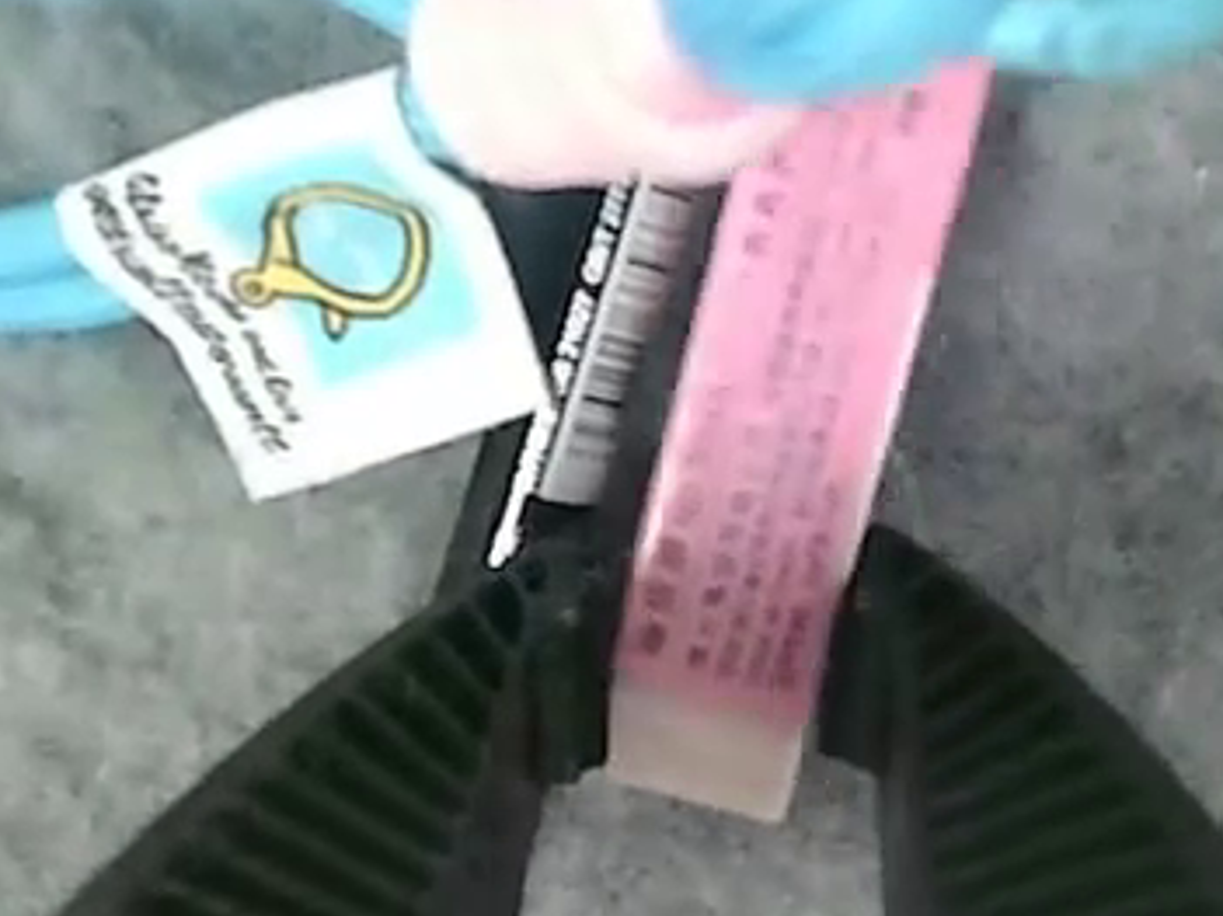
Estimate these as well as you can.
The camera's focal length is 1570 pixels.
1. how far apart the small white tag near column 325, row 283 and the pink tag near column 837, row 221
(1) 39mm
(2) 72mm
1
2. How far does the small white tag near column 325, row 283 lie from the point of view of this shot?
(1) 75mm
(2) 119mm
2
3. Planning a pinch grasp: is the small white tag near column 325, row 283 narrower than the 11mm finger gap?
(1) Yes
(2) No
2
